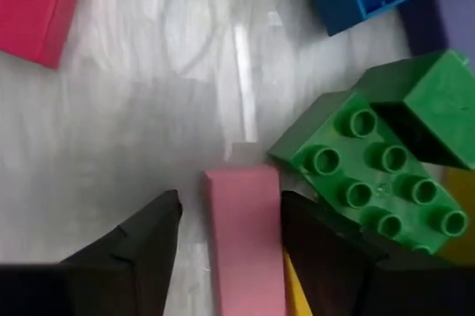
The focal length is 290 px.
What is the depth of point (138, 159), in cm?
10.0
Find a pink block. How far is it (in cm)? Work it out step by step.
Location: (244, 229)
Edge pixels: (212, 243), (281, 240)
Apparent span = √((281 − 212)² + (243 − 240)²) = 69 px
Real span ≈ 2.3 cm
Depth = focal length × real span ÷ apparent span = 290 × 2.3 ÷ 69 = 9.7 cm
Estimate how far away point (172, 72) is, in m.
0.097
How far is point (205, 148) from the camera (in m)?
0.102
